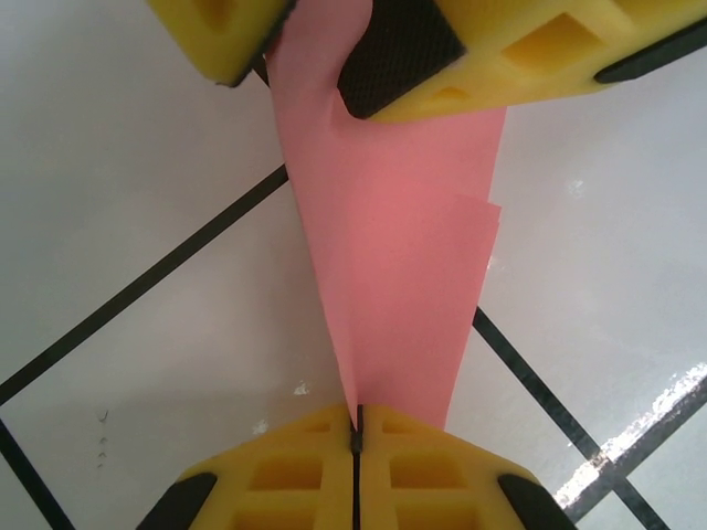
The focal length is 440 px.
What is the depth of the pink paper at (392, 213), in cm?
10.5
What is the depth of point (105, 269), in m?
0.102
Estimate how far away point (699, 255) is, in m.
0.102
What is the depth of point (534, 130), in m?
0.106
